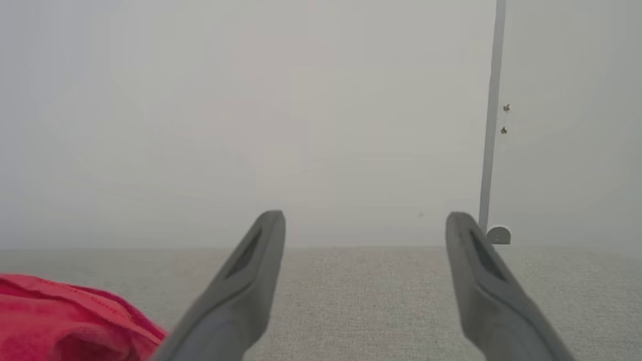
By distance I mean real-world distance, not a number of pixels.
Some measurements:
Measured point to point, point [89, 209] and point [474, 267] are 740 millimetres apart.
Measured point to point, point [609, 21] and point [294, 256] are 584 millimetres apart.
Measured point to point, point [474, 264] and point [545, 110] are 667 millimetres apart.
